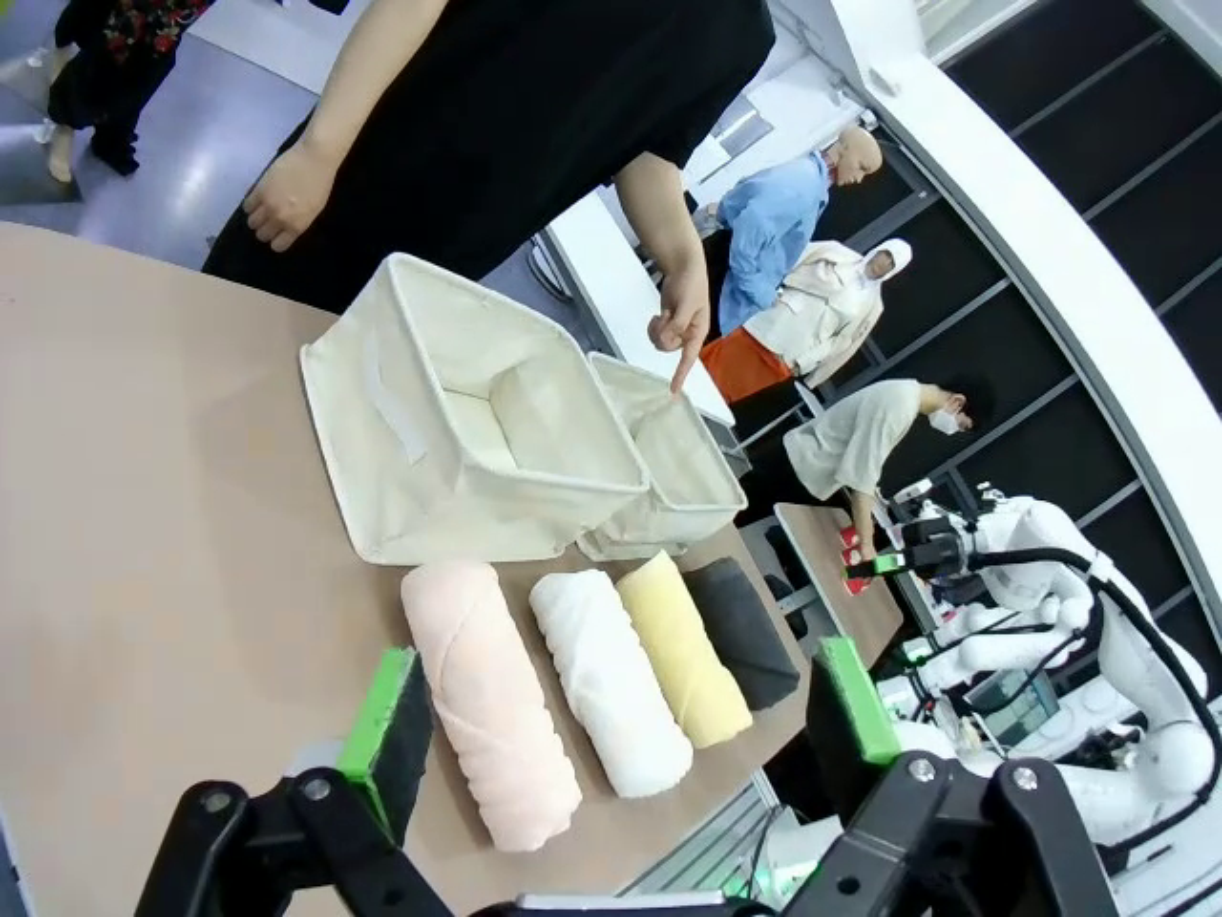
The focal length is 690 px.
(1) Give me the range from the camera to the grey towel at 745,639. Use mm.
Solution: approximately 867 mm
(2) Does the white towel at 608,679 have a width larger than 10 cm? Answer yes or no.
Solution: no
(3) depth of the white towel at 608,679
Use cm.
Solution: approximately 57.9 cm
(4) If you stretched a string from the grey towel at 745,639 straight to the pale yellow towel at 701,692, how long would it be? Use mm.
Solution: approximately 189 mm
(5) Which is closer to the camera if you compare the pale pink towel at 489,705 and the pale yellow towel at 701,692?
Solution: the pale pink towel
